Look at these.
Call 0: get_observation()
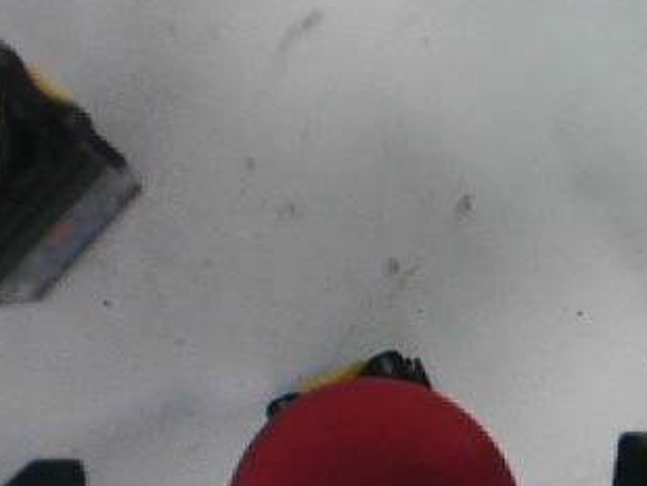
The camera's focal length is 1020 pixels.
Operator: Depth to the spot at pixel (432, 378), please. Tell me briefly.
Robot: 20.6 centimetres or so.
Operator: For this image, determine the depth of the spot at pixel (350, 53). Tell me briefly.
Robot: Roughly 21.5 centimetres.
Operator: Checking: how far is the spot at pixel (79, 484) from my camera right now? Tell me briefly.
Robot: Somewhere near 10.2 centimetres.
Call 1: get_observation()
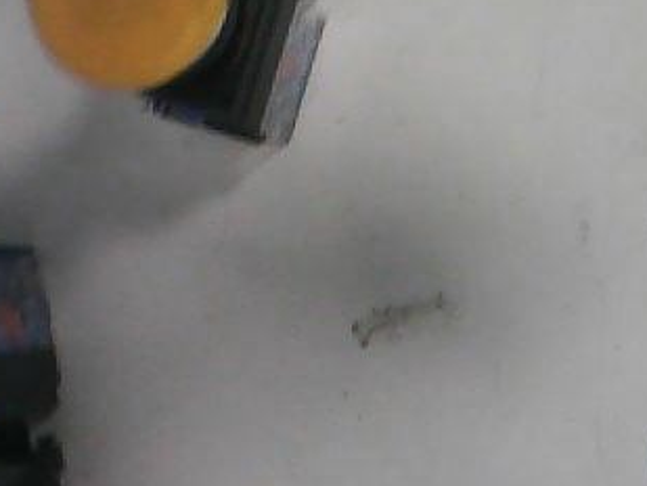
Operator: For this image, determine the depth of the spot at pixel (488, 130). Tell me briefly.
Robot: It's roughly 23.6 centimetres from the lens.
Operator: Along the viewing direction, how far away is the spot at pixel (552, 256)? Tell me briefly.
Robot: That's 23.2 centimetres.
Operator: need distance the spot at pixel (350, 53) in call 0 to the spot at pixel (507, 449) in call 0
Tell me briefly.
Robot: The distance is about 8.7 centimetres.
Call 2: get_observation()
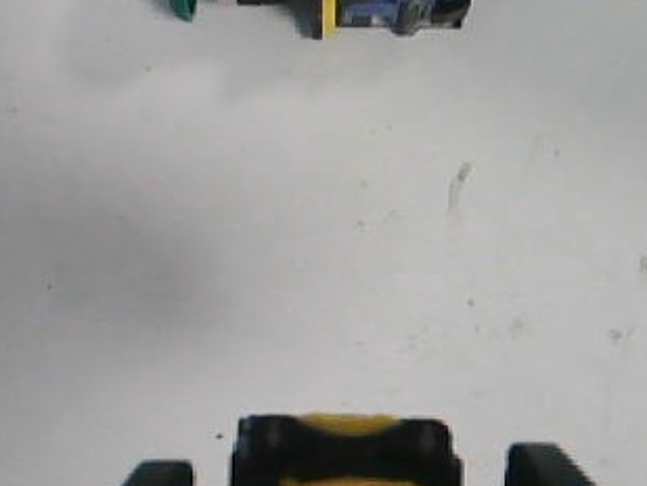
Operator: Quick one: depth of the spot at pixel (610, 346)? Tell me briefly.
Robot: It's about 26.1 centimetres away.
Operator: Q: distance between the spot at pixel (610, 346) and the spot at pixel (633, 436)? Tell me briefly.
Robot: Roughly 2.3 centimetres.
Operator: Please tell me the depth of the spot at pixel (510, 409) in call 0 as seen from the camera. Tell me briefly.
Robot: Around 20.4 centimetres.
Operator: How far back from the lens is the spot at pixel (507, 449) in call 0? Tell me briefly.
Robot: Roughly 20.3 centimetres from the viewpoint.
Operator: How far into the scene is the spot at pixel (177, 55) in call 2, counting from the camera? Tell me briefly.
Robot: That's 27.5 centimetres.
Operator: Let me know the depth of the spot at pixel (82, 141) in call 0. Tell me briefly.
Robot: Its depth is about 18.1 centimetres.
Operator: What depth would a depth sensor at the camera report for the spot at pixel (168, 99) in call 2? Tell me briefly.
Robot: That's 27.4 centimetres.
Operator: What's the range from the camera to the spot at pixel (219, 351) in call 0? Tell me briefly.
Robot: That's 21.1 centimetres.
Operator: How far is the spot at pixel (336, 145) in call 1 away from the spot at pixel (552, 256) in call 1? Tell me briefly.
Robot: That's roughly 5.7 centimetres.
